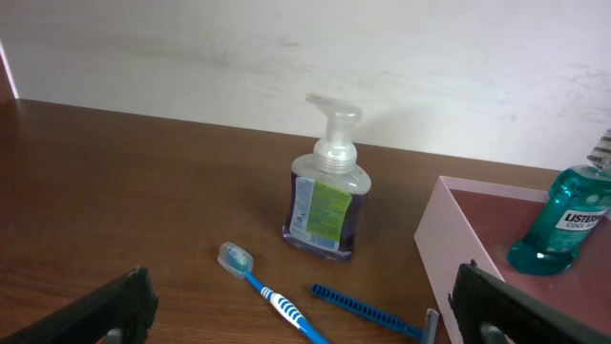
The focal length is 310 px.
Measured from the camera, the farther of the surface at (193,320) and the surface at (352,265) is the surface at (352,265).
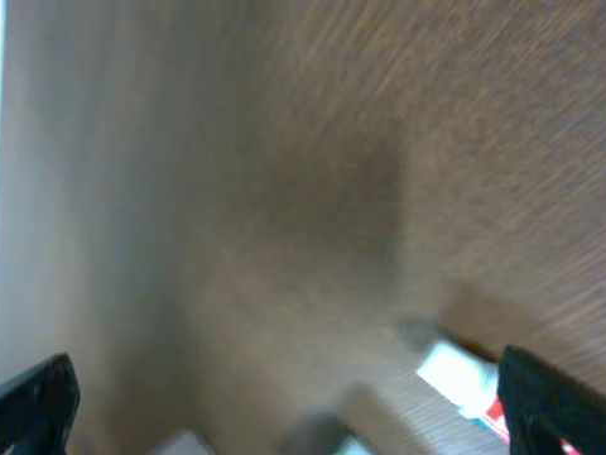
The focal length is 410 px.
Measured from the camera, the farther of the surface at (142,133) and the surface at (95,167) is the surface at (95,167).
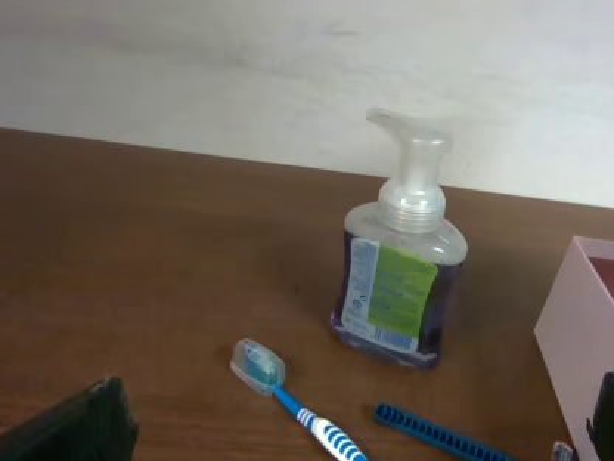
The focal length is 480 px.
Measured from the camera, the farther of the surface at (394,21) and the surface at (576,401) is the surface at (394,21).
